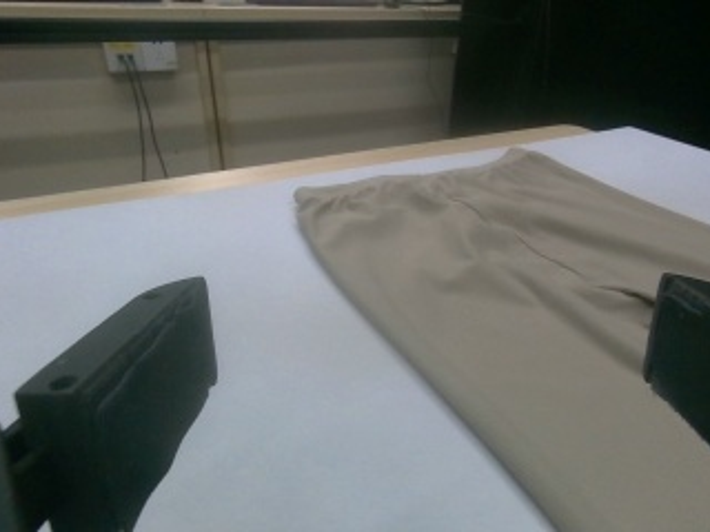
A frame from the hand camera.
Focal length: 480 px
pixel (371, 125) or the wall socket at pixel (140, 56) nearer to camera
the wall socket at pixel (140, 56)
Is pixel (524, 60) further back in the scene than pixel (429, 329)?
yep
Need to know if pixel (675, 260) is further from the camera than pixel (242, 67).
nope
